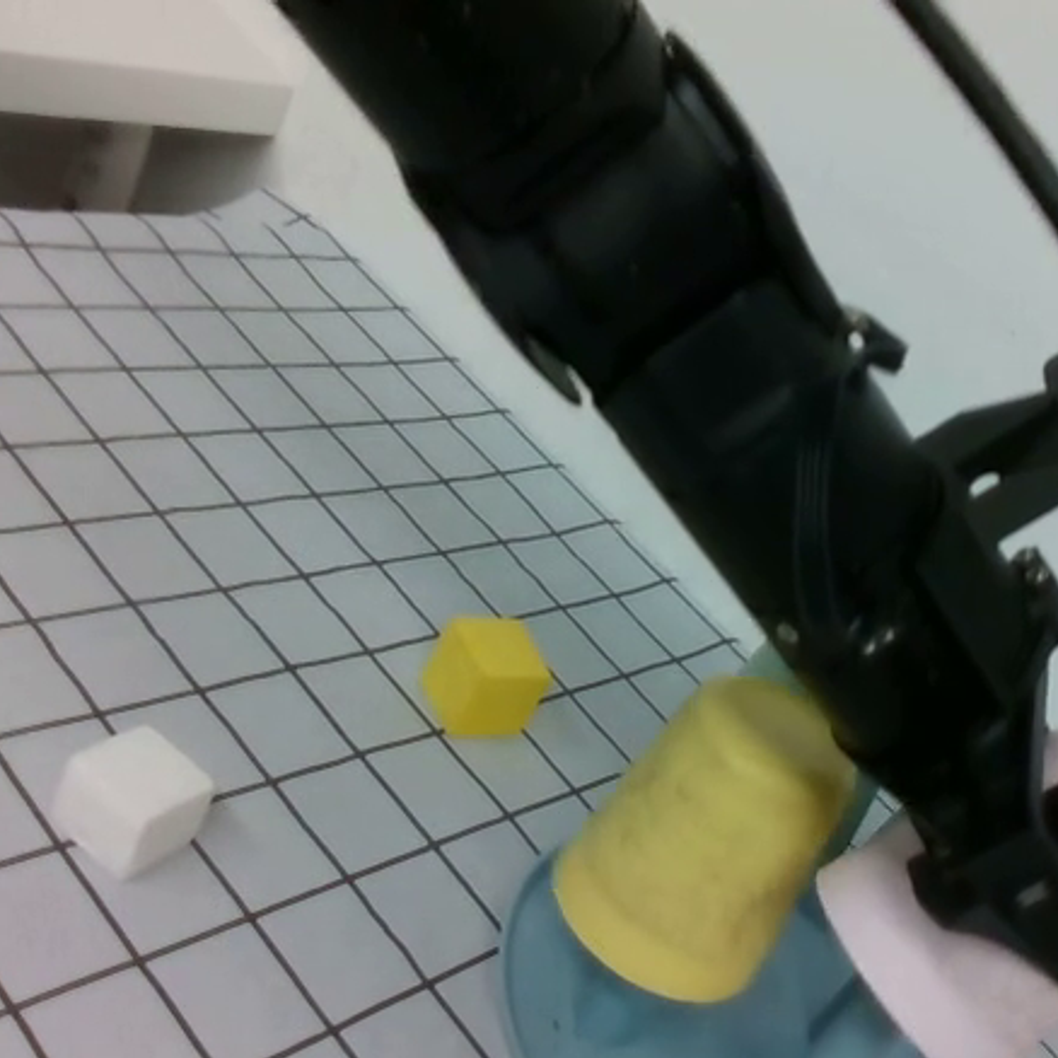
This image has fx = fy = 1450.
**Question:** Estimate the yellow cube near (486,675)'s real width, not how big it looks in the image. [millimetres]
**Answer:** 48 millimetres.

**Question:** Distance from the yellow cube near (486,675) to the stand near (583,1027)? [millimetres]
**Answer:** 132 millimetres.

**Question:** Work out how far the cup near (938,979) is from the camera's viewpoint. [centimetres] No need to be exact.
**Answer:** 36 centimetres.

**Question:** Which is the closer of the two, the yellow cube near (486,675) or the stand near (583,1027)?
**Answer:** The stand.

